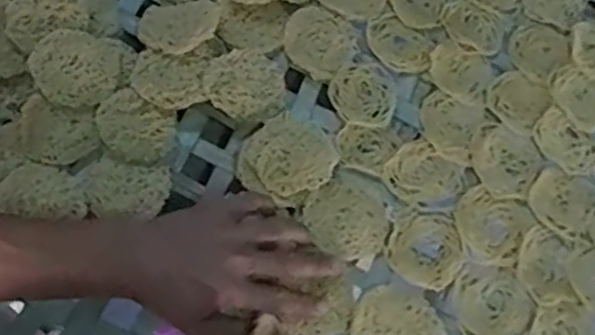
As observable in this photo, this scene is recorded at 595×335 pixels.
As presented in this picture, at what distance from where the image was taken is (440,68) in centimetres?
63.6

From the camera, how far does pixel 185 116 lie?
58.3cm

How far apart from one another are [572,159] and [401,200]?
158 millimetres

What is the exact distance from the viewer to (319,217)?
571 millimetres

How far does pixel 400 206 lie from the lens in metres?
0.591

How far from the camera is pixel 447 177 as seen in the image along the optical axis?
0.601 meters

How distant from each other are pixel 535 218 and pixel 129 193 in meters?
0.342

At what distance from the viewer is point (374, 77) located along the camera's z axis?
623 millimetres

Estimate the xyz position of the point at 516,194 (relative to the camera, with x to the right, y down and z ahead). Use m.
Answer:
(0.184, 0.021, 0.609)

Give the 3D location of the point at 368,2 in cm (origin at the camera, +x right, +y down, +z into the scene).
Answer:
(6.6, -15.7, 64.6)

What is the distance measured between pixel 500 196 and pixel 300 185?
0.172 metres

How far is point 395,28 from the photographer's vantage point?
641mm

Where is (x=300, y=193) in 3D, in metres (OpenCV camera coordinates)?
(0.001, 0.021, 0.571)

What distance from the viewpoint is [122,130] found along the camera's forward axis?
553 mm

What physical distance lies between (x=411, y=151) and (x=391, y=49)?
0.332 feet

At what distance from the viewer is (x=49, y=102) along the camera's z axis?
21.30 inches
